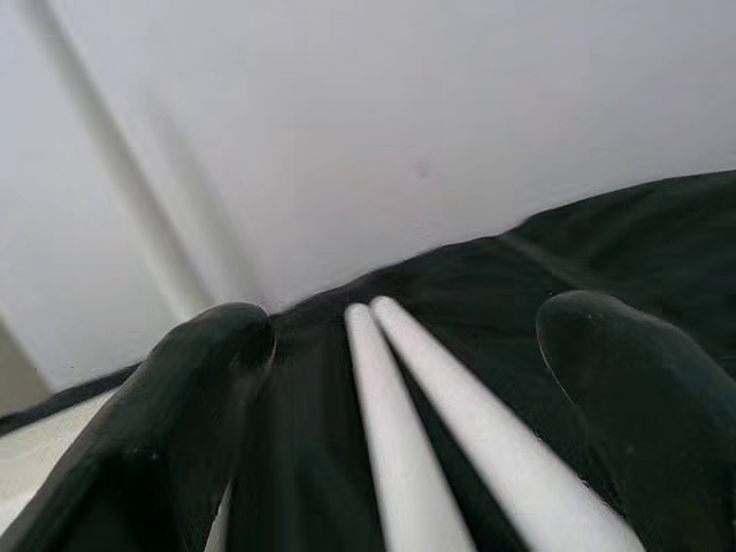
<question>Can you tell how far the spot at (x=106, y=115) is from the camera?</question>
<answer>Approximately 50.8 cm.</answer>
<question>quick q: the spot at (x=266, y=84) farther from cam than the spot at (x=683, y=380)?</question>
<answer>yes</answer>
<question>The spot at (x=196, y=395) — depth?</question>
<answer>Its depth is about 6.6 cm.</answer>
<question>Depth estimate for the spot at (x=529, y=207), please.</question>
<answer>Its depth is about 58.8 cm.</answer>
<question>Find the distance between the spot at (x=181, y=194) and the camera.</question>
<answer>57.4 cm, roughly.</answer>
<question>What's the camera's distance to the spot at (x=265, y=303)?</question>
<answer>Looks like 61.9 cm.</answer>
